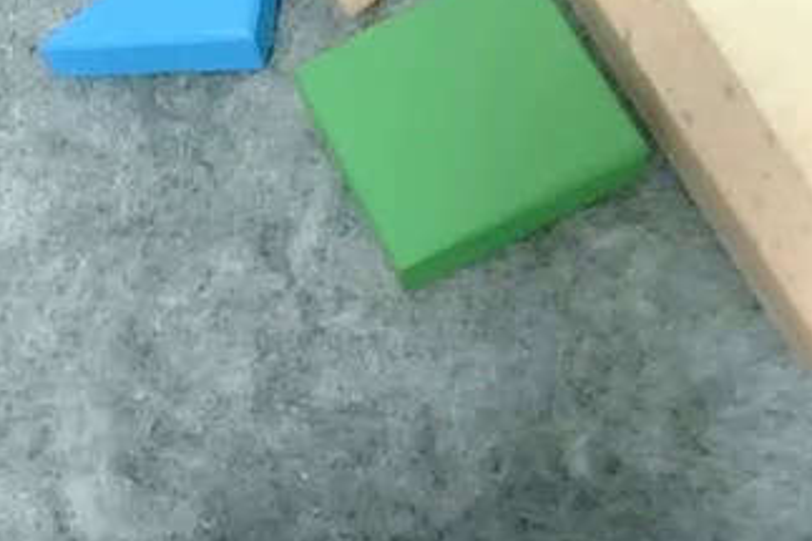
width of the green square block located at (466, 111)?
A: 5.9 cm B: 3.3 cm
B
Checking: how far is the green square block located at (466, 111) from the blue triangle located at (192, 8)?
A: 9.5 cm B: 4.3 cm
B
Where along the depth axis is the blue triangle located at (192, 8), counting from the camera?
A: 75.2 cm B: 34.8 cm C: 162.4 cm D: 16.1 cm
D
